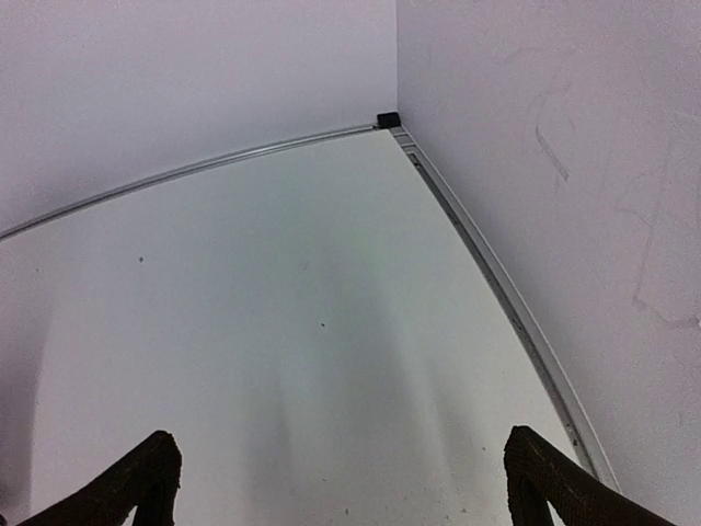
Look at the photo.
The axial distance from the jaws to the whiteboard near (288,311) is 18.2 centimeters.
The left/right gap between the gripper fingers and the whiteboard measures 4.4 centimeters to the left.
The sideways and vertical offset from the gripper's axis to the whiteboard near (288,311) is 4.4 centimeters to the left and 7.5 centimeters down.
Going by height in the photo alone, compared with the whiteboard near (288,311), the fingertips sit lower.
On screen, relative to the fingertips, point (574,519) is lower.
